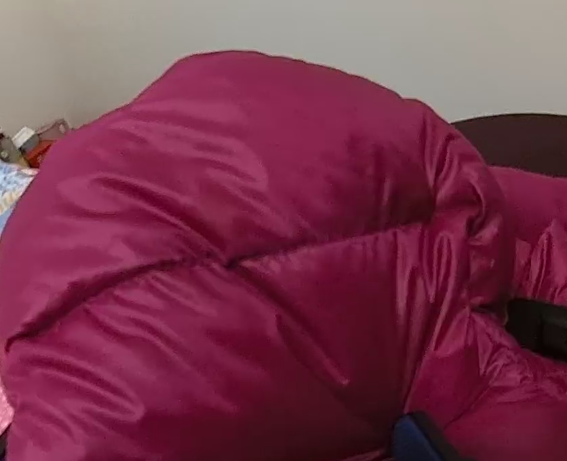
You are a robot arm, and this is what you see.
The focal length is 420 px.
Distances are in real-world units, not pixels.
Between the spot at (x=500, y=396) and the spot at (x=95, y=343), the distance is 11 centimetres.
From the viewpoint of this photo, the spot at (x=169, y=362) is 7 centimetres away.
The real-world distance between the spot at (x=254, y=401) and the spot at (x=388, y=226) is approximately 6 centimetres.
